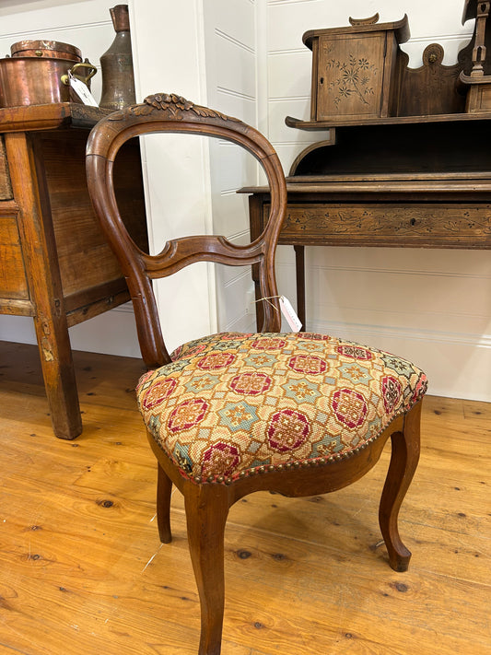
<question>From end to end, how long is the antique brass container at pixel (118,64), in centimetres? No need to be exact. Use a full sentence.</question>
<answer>The length of the antique brass container at pixel (118,64) is about 28 centimetres.</answer>
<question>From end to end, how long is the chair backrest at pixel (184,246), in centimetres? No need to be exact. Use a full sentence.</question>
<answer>The length of the chair backrest at pixel (184,246) is about 51 centimetres.</answer>
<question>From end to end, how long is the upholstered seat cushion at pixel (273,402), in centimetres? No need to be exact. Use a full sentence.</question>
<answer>The length of the upholstered seat cushion at pixel (273,402) is about 48 centimetres.</answer>
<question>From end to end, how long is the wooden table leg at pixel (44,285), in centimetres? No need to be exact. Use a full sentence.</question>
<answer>The length of the wooden table leg at pixel (44,285) is about 77 centimetres.</answer>
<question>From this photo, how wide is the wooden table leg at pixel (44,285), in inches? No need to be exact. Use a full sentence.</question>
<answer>Side to side, the width of the wooden table leg at pixel (44,285) is about 3 inches.</answer>
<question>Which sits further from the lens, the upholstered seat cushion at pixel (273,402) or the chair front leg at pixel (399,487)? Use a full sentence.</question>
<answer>Of the pair the chair front leg at pixel (399,487) and the upholstered seat cushion at pixel (273,402), the one farther out is the chair front leg.</answer>
